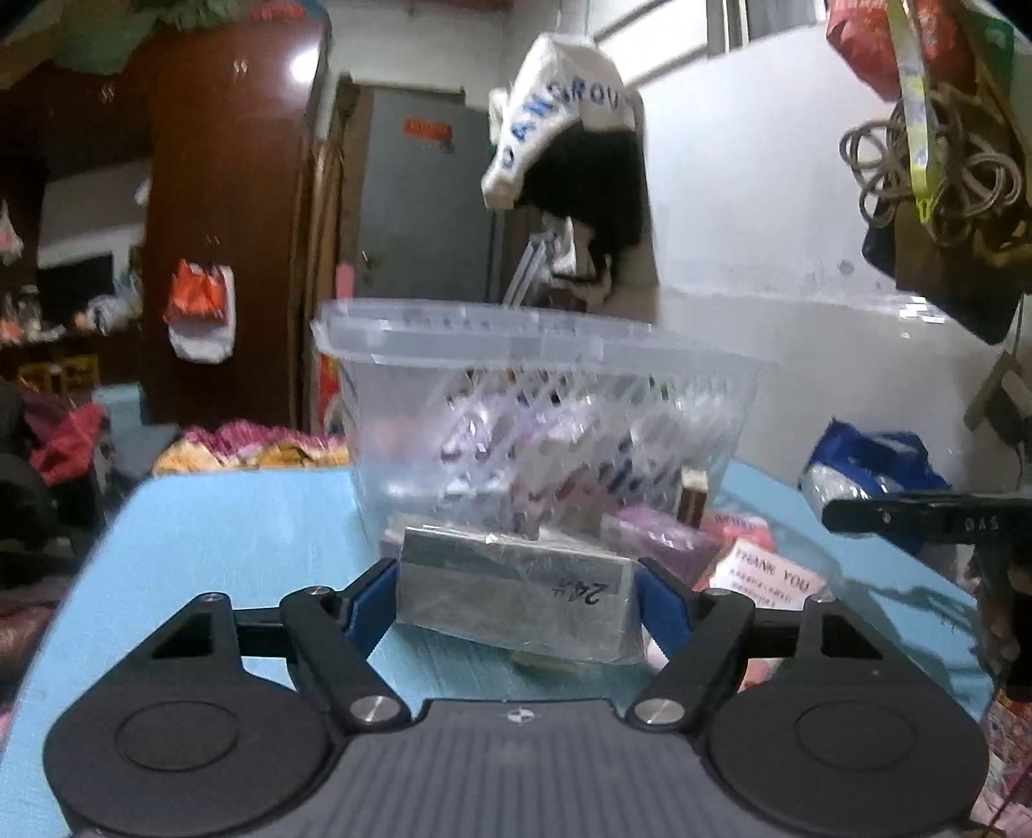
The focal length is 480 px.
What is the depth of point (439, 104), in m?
2.140
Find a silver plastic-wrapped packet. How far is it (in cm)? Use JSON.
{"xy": [516, 599], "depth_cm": 13.4}
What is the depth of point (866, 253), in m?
0.482
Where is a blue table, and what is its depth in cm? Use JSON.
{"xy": [226, 534], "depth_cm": 25.3}
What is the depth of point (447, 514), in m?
0.231
